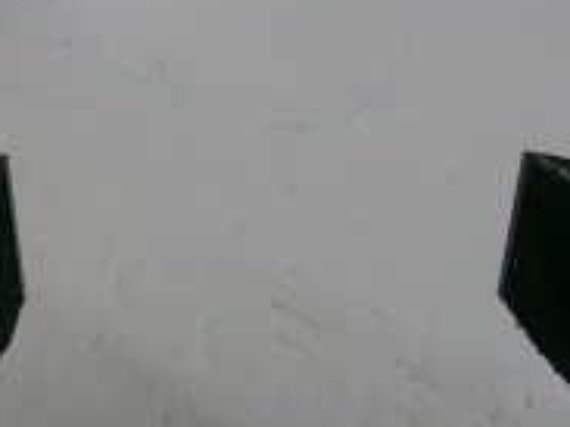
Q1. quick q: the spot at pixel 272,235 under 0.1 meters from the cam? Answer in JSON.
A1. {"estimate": false}

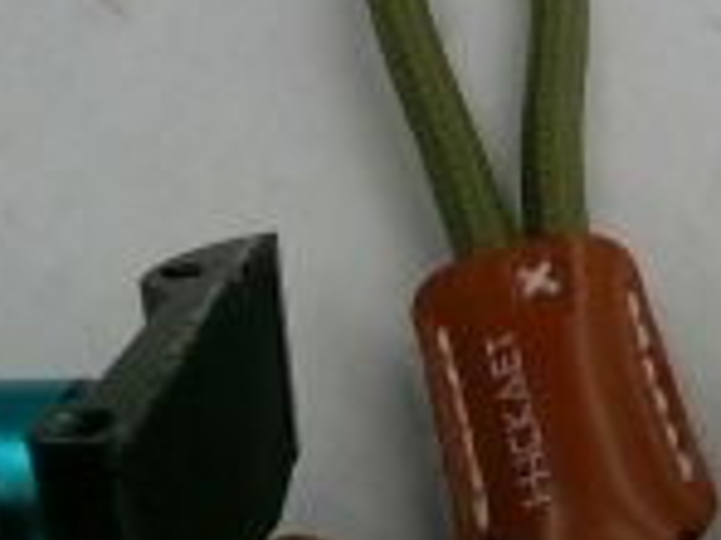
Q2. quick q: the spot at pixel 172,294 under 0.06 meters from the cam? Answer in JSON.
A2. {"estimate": false}

